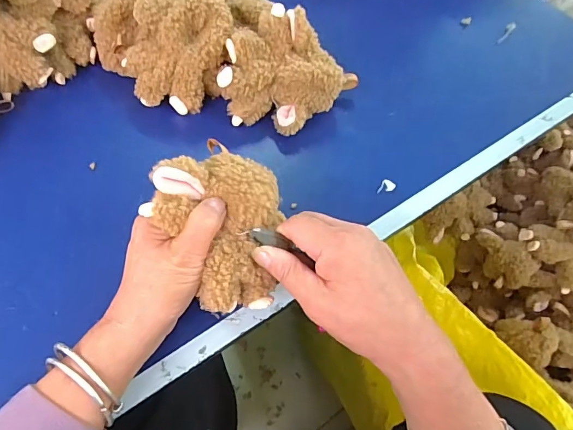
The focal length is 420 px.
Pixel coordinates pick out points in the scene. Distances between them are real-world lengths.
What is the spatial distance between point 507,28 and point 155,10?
1.426ft

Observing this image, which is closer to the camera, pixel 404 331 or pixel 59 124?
pixel 404 331

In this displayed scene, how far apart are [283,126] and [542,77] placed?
1.064 ft

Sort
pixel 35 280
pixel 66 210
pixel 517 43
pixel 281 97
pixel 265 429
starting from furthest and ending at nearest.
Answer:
pixel 265 429 > pixel 517 43 > pixel 281 97 > pixel 66 210 > pixel 35 280

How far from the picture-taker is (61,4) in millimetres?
425

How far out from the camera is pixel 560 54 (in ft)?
1.850

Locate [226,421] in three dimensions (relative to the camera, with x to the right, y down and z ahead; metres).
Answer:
(-0.068, 0.231, 0.452)

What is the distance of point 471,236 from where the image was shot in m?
0.769

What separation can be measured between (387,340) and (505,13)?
50.0 cm

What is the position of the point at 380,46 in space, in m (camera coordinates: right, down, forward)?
(0.111, -0.205, 0.540)

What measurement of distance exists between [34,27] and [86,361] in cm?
34.4

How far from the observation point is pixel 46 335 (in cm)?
32.8

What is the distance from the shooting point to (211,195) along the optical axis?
0.306 metres

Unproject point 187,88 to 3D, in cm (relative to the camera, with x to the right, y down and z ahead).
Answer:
(-10.4, -13.0, 42.6)

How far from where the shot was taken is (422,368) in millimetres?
277

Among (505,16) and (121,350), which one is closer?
(121,350)

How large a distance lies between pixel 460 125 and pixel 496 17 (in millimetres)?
193

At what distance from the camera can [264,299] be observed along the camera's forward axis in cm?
32.0

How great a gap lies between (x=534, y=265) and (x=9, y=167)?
2.387ft

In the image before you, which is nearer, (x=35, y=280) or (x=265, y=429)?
(x=35, y=280)

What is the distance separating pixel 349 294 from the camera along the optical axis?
0.279 m

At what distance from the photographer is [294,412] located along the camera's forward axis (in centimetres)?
82.7

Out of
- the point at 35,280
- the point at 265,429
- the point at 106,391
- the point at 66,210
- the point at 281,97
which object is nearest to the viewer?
the point at 106,391
